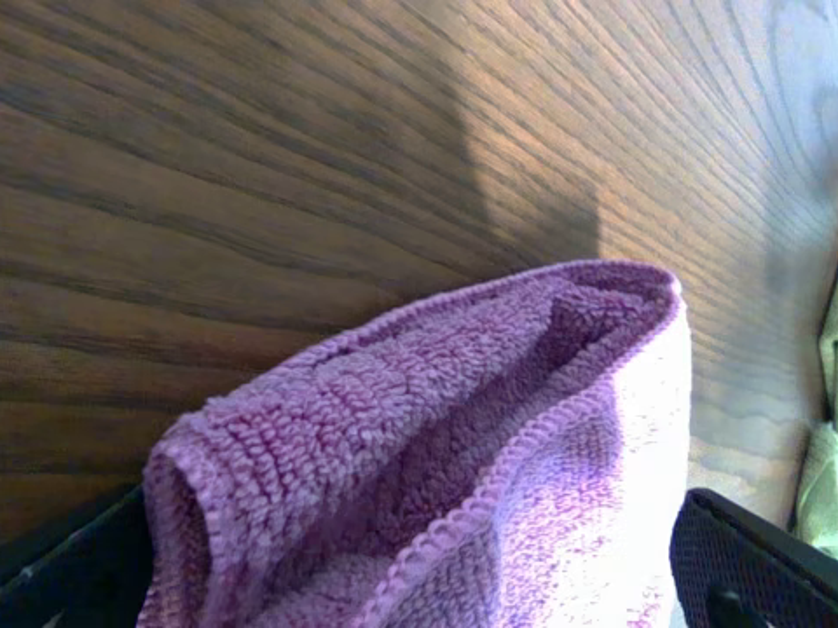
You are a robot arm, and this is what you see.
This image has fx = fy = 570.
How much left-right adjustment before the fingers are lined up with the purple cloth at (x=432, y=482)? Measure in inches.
Right by 0.2 inches
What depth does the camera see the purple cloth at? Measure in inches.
About 4.2 inches
